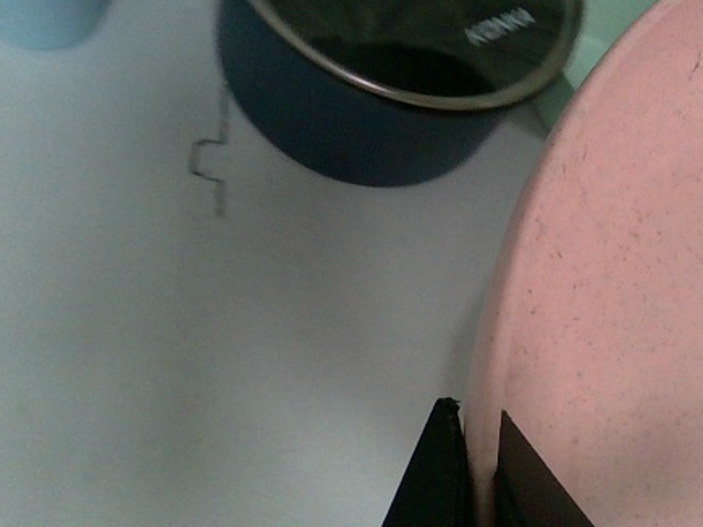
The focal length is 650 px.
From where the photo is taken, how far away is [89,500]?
0.849ft

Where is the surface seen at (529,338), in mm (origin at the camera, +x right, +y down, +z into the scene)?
(33, 14, 116)

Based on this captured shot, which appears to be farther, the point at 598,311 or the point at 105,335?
the point at 105,335

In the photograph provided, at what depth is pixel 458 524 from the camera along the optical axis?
72 mm

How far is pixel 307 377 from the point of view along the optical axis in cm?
29.9

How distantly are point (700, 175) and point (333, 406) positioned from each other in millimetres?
197

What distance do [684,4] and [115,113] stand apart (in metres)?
0.264

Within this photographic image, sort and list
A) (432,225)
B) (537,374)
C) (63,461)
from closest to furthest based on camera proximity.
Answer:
(537,374) < (63,461) < (432,225)

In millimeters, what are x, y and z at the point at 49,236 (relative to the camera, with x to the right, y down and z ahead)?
(-131, -12, 290)

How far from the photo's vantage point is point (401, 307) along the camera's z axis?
324mm

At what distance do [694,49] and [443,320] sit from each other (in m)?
0.207

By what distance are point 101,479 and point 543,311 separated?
0.695 ft

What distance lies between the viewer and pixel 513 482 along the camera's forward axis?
7.8 centimetres

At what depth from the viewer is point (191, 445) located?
27.6cm

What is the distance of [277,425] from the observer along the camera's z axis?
28.8 centimetres

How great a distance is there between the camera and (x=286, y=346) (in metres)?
0.301

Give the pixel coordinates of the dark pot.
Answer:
[378,34]

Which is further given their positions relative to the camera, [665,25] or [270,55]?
[270,55]
